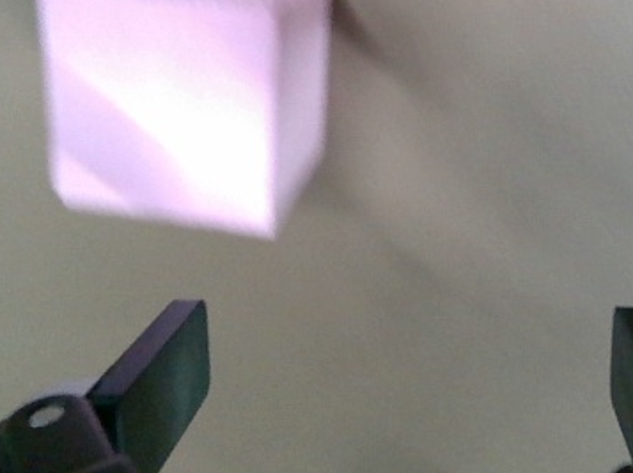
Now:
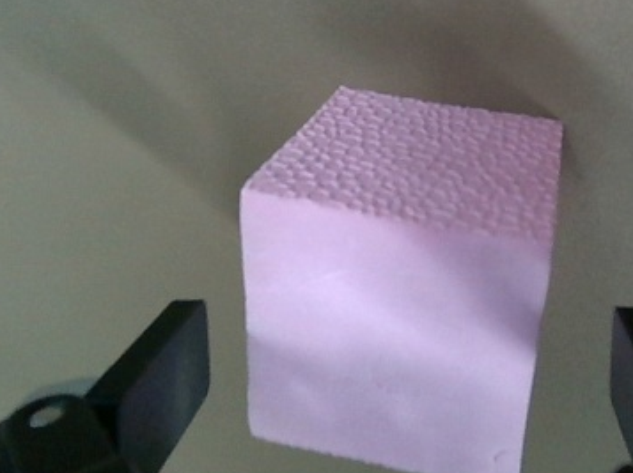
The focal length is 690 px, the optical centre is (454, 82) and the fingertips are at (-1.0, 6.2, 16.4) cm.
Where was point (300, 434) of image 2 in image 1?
[99, 193]
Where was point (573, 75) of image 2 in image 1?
out of view
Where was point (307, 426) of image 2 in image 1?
[103, 183]
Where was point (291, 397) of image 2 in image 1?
[89, 157]
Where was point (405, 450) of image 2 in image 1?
[178, 197]
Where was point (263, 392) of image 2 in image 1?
[66, 154]
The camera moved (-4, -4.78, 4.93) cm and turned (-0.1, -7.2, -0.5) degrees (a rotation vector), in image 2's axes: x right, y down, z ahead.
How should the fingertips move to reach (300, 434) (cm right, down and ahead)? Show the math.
Same point in image 1: (99, 193)
Lens distortion: small
Corrected for the turn = (99, 193) rotated by (0.1, 7.2, 0.5) degrees = (202, 183)
Parallax in y = 183 - 434 = -251 px
Pixels from centre = 183 - 82 = 101 px
Depth = (focal length * move down - pixels from centre * move ahead) / parallax = (690 * (-4.78) - 101 * 4.93) / (-251) = (-3298.2 - 497.93) / (-251) = -3796.13 / (-251) = 15.1 cm
Right of the camera = (x - centre x) * depth / focal length = (300 - 454) * 15.1 / 690 = -3.4 cm
Down from the camera = (y - centre y) * depth / focal length = (434 - 82) * 15.1 / 690 = 7.7 cm
From the fingertips = (right, down, depth) - fingertips = (-3.4, 7.7, 15.1) - (-1.0, 6.2, 16.4) = (-2.4, 1.5, -1.3) cm
Between the fingers? maybe
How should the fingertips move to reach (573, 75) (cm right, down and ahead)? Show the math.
Same point in image 1: out of view, so can't triangulate
Depth ~ 17.2 cm
Right of the camera = (x - centre x) * depth / focal length = (573 - 454) * 17.2 / 690 = 3.0 cm
Down from the camera = (y - centre y) * depth / focal length = (75 - 82) * 17.2 / 690 = -0.2 cm
From the fingertips = (right, down, depth) - fingertips = (3.0, -0.2, 17.2) - (-1.0, 6.2, 16.4) = (4.0, -6.4, 0.8) cm
Between the fingers? no
